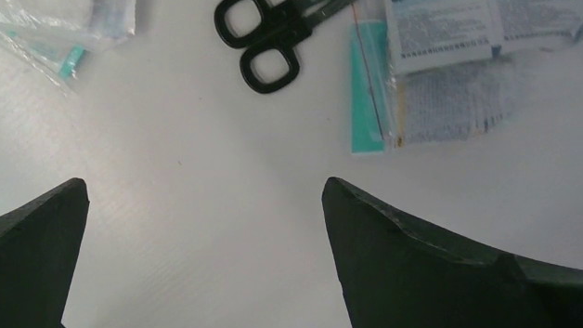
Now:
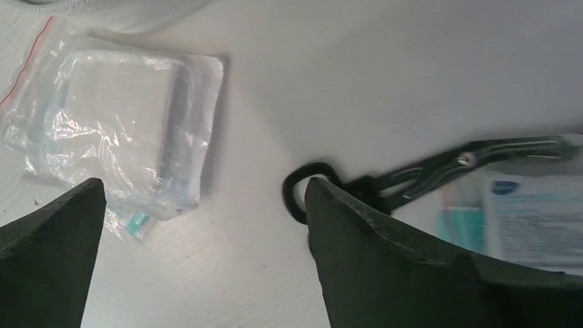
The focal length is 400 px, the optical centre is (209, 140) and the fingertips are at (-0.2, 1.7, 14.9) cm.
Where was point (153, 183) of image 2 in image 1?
[87, 14]
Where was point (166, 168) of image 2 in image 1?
[100, 0]
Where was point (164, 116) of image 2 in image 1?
out of view
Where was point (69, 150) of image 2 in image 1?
out of view
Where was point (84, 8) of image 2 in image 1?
out of view
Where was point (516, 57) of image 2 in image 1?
out of view
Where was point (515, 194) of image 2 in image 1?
out of view
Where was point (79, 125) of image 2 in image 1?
out of view
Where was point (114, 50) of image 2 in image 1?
out of view
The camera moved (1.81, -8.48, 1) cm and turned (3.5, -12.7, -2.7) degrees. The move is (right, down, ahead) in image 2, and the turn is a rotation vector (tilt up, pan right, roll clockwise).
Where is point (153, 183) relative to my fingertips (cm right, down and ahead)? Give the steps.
Match in image 1: (87, 14)
Lens distortion: small
Corrected for the turn = (87, 14) rotated by (-3.5, 12.7, 2.7) degrees = (186, 42)
Parallax in y = 42 − 183 = -141 px
Pixels from centre = 42 − 140 = -98 px
Depth = (focal length × move down − pixels from centre × move ahead) / parallax = (400 × (-8.48) − (-98) × 1) / (-141) = (-3392 − (-98)) / (-141) = -3294 / (-141) = 23.4 cm
Right of the camera = (x − centre x) × depth / focal length = (153 − 209) × 23.4 / 400 = -3.3 cm
Down from the camera = (y − centre y) × depth / focal length = (183 − 140) × 23.4 / 400 = 2.5 cm
From the fingertips = (right, down, depth) − fingertips = (-3.3, 2.5, 23.4) − (-0.2, 1.7, 14.9) = (-3.1, 0.8, 8.5) cm
Would the fingertips close on that exact spot? no
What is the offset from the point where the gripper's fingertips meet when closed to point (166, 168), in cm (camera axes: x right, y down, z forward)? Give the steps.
Match in image 1: (100, 0)
Lens distortion: small
Corrected for the turn = (100, 0) rotated by (-3.5, 12.7, 2.7) degrees = (198, 28)
Parallax in y = 28 − 168 = -140 px
Pixels from centre = 28 − 140 = -112 px
Depth = (focal length × move down − pixels from centre × move ahead) / parallax = (400 × (-8.48) − (-112) × 1) / (-140) = (-3392 − (-112)) / (-140) = -3280 / (-140) = 23.4 cm
Right of the camera = (x − centre x) × depth / focal length = (166 − 209) × 23.4 / 400 = -2.5 cm
Down from the camera = (y − centre y) × depth / focal length = (168 − 140) × 23.4 / 400 = 1.6 cm
From the fingertips = (right, down, depth) − fingertips = (-2.5, 1.6, 23.4) − (-0.2, 1.7, 14.9) = (-2.3, -0.1, 8.5) cm
Would the fingertips close on that exact spot? no
